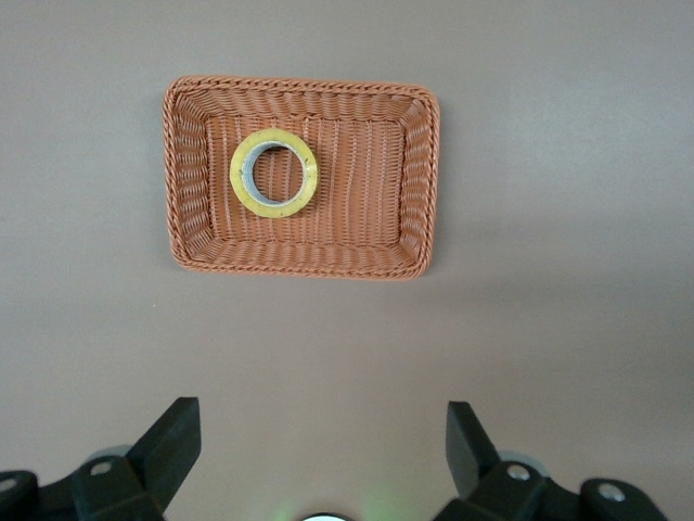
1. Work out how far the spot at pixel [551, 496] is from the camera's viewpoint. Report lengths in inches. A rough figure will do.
Its depth is about 4 inches.
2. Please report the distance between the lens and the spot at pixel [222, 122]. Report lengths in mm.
It's about 575 millimetres away.
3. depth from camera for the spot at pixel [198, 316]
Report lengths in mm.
Roughly 635 millimetres.
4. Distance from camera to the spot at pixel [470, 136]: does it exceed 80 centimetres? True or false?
False.
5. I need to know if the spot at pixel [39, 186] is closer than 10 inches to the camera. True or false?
False.
